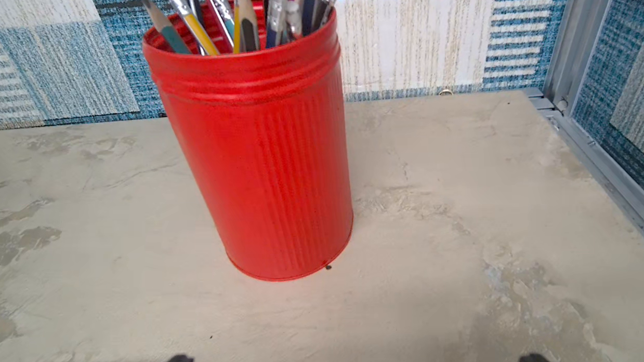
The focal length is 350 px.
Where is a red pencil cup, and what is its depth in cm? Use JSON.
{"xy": [255, 108], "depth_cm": 18.3}
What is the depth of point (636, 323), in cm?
22.1
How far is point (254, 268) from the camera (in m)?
0.26
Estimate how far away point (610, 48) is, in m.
0.38
